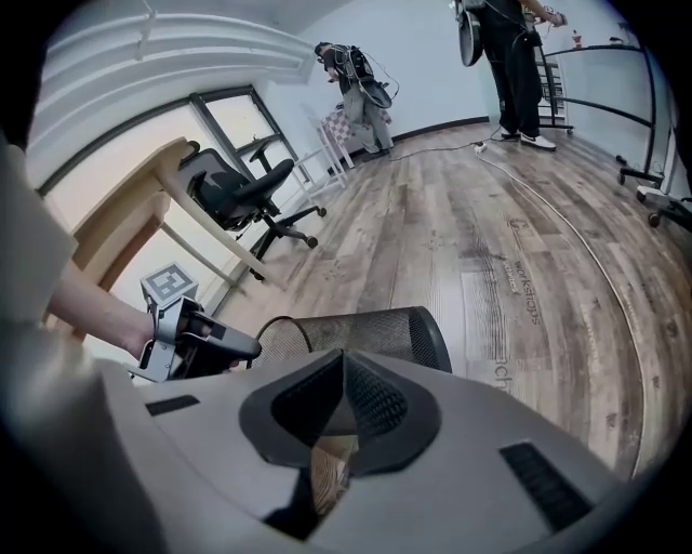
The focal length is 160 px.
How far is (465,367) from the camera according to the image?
271 millimetres

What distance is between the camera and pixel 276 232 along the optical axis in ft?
3.353

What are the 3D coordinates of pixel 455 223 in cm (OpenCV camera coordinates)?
(41.7, -19.6, 54.0)

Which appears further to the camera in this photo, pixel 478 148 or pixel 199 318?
pixel 478 148

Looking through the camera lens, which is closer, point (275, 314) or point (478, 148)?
point (275, 314)

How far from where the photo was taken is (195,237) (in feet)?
3.657

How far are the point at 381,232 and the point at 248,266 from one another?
1.104 metres

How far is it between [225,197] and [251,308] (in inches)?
31.44

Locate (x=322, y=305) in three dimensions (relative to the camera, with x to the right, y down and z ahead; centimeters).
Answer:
(-8.4, 11.1, 57.8)

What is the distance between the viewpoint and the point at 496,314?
0.299 m

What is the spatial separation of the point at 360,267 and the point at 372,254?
0.074 metres

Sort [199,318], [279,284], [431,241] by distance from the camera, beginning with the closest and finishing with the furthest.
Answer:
[199,318] → [431,241] → [279,284]

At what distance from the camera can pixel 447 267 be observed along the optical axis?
446mm

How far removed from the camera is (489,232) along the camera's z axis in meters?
0.443

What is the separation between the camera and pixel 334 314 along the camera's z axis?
1.735 ft

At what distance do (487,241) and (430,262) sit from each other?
0.671ft

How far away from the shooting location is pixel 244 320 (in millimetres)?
749
